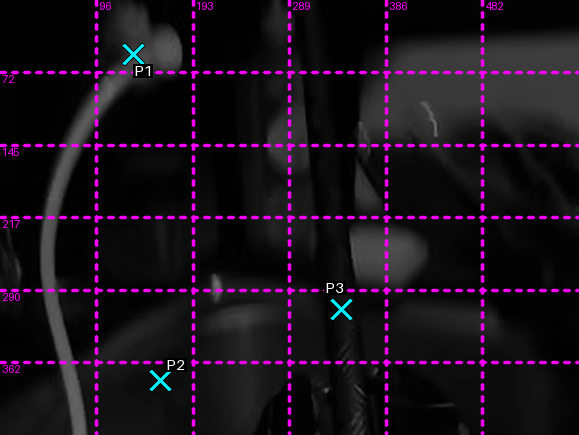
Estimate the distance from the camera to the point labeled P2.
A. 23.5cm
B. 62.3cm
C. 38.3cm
B. 62.3cm
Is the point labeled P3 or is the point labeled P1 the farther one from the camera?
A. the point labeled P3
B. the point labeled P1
B. the point labeled P1
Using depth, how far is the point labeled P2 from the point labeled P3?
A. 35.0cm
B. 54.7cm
B. 54.7cm
